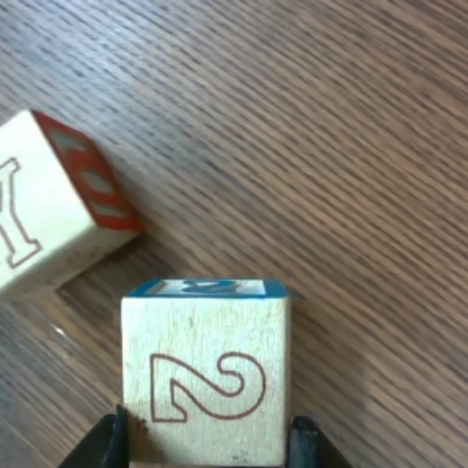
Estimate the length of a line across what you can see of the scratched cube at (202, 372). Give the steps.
Actual size ≈ 2.9 cm
Edge pixels: (123, 372), (288, 372)
Apparent size = 288 - 123 = 165 px
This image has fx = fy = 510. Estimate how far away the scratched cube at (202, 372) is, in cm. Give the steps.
Distance from the camera = focal length · actual size / apparent size = 510 · 2.9 / 165 = 9.0 cm
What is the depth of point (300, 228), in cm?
12.2
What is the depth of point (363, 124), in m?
0.118
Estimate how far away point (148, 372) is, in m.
0.089
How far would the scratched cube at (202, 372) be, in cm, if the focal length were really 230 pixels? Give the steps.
Distance from the camera = focal length · actual size / apparent size = 230 · 2.9 / 165 = 4.0 cm
